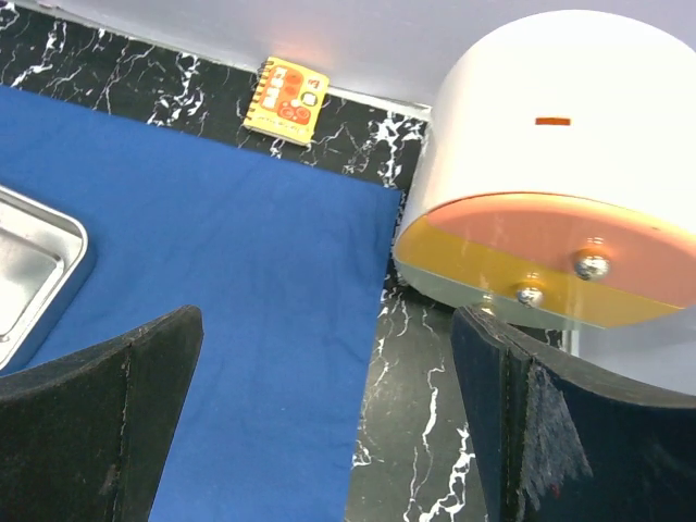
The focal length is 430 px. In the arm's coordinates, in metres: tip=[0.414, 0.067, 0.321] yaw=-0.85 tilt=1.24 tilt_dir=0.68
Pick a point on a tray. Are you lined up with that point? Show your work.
Tray: pixel (47, 258)
Where the gripper would land, going straight down: (292, 384)
Offset right in the image ~ -0.246 m
Offset up in the image ~ 0.118 m
Image right, in the arm's axes = (cos(yaw), sin(yaw)) = (cos(-0.85), sin(-0.85)) = (0.660, -0.751)
Image up, in the arm's axes = (-sin(yaw), cos(yaw)) = (0.751, 0.660)
Move = offset right * image right + offset up * image up = -0.246 * (0.660, -0.751) + 0.118 * (0.751, 0.660) = (-0.074, 0.263) m
Goal = tip + move = (0.414, 0.067) + (-0.074, 0.263) = (0.340, 0.330) m
Distance to move = sqrt((-0.074)**2 + 0.263**2) = 0.273 m
Lined up (within 0.02 m)? 0.273 >= 0.02, so no
